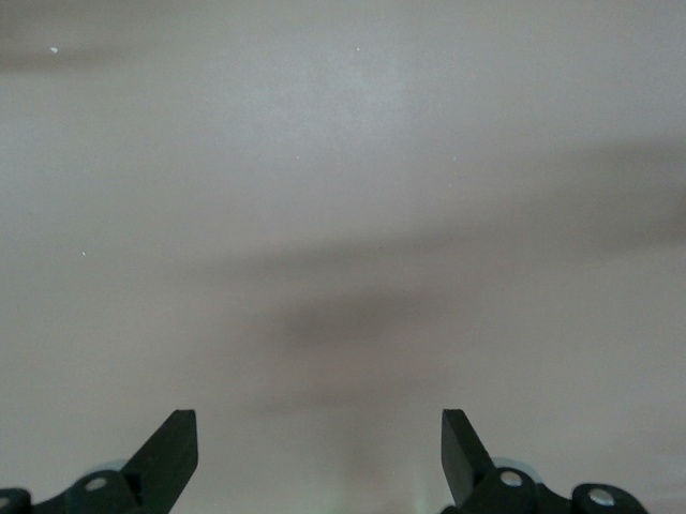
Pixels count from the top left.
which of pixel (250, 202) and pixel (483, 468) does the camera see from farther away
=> pixel (250, 202)
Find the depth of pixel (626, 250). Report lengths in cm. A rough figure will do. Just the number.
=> 55
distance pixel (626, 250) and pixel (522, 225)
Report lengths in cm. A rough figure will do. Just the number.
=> 15
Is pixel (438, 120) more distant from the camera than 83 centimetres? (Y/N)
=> N.
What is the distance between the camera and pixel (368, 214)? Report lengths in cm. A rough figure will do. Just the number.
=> 54
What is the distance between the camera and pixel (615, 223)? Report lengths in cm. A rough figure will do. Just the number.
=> 54
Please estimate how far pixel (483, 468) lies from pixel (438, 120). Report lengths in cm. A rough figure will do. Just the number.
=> 47
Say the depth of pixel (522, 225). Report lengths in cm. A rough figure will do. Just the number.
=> 54
